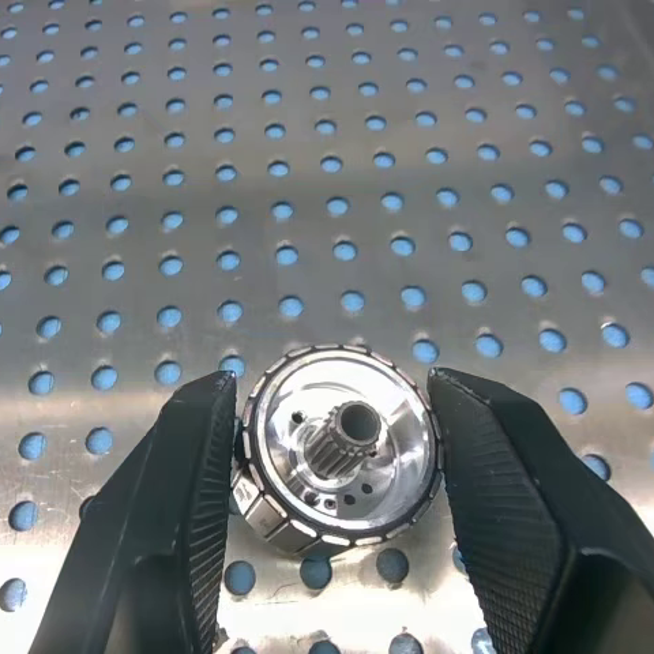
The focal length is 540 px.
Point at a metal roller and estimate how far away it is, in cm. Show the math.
Location: (339, 463)
Opposite edges: (337, 346), (337, 552)
Size in the image = 552 − 346 = 206 px
Real size ≈ 3.7 cm
Depth = focal length × real size / size in the image = 540 × 3.7 / 206 = 9.7 cm
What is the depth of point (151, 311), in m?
0.15
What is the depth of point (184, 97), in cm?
19.6
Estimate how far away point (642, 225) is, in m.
0.17
